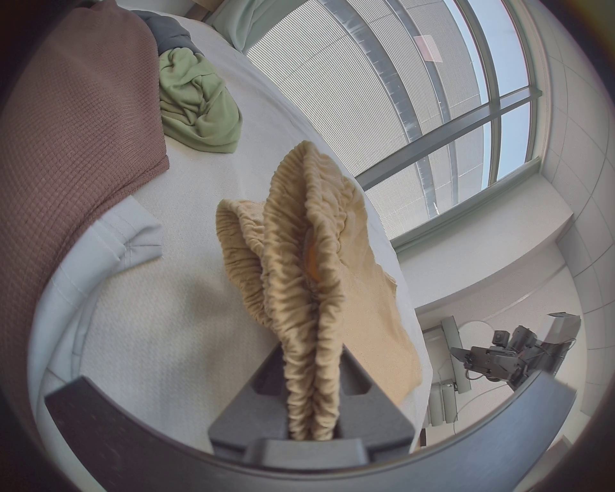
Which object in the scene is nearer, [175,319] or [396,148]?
[175,319]

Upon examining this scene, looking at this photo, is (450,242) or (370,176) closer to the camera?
(370,176)

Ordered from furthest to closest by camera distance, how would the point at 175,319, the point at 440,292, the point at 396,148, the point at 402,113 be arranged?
the point at 440,292, the point at 396,148, the point at 402,113, the point at 175,319

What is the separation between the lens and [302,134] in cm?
45.1

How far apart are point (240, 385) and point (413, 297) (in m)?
2.15

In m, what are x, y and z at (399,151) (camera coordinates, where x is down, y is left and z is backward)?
(-0.819, -0.800, -1.199)

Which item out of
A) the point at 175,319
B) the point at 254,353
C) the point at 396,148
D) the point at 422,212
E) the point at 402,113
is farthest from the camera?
the point at 422,212

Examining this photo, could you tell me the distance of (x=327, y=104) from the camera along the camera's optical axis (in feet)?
2.93

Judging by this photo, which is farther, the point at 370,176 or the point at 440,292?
the point at 440,292

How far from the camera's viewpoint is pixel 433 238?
173.7cm

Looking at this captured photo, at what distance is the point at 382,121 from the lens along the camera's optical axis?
100.2cm

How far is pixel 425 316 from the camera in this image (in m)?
1.98

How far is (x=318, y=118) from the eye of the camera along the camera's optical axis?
0.97 metres

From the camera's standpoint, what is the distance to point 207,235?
3.79 inches

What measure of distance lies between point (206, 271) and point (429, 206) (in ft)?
7.27

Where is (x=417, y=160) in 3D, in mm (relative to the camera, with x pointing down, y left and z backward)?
(-720, -924, -1137)

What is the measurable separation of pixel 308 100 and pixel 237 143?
110.0 centimetres

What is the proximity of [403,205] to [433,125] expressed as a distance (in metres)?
0.87

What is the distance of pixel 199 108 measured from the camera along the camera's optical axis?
0.10m

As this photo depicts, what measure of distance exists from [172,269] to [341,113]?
1.32 meters

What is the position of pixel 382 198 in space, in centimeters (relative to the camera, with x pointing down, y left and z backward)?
(-47.9, -75.9, -154.3)

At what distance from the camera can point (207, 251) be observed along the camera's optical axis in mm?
92

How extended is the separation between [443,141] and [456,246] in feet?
3.93
